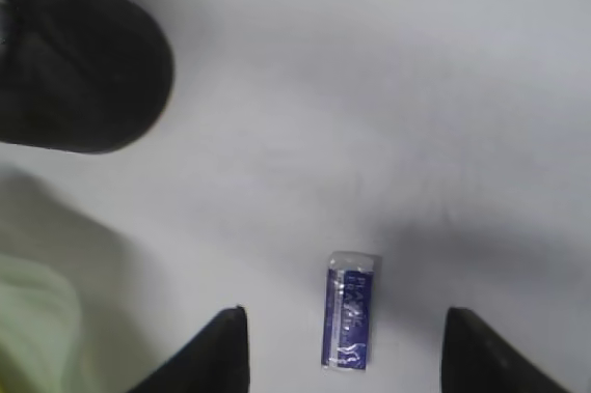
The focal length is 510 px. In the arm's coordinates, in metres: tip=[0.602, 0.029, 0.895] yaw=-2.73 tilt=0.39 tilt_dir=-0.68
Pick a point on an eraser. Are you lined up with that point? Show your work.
Eraser: pixel (350, 311)
Where the gripper would land: (387, 277)
Offset right in the image ≈ -0.016 m
Offset up in the image ≈ -0.014 m
Image right, in the arm's axes = (cos(yaw), sin(yaw)) = (cos(-2.73), sin(-2.73)) = (-0.916, -0.400)
Image up, in the arm's axes = (-sin(yaw), cos(yaw)) = (0.400, -0.916)
Move = offset right · image right + offset up · image up = -0.016 · (-0.916, -0.400) + (-0.014) · (0.400, -0.916) = (0.009, 0.019) m
New position = tip + move = (0.602, 0.029) + (0.009, 0.019) = (0.611, 0.048) m
Distance to move = √(0.009² + 0.019²) = 0.021 m
Lined up (within 0.02 m)? 0.021 ≥ 0.02, so no
